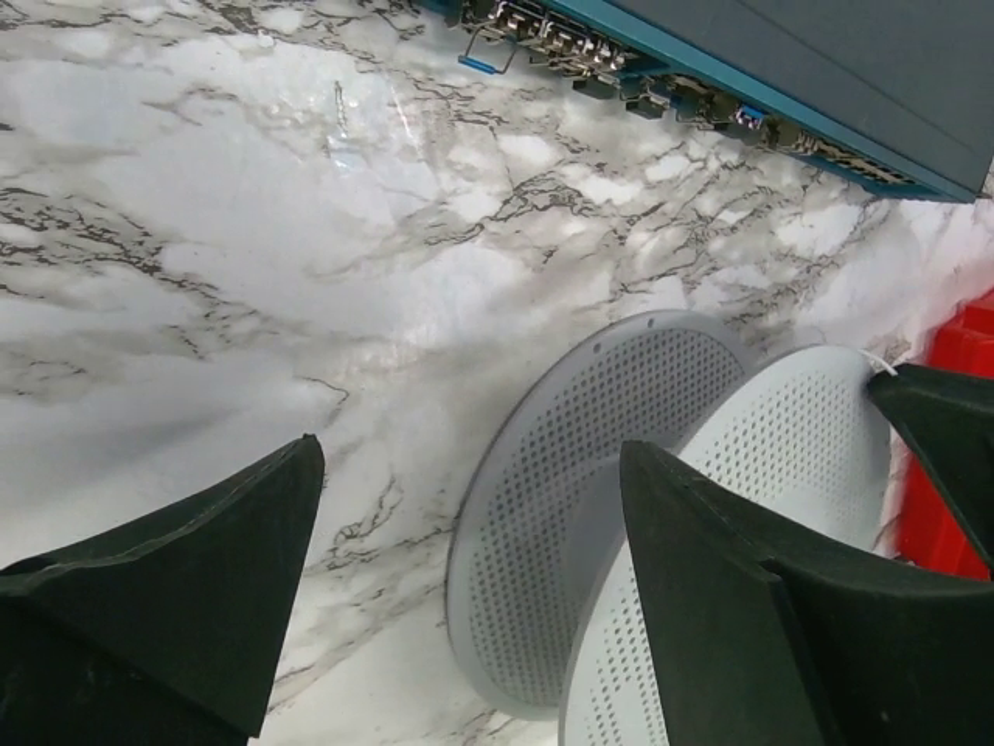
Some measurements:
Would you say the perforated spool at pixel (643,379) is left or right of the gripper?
right
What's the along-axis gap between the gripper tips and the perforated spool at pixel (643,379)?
roughly 8.5 centimeters
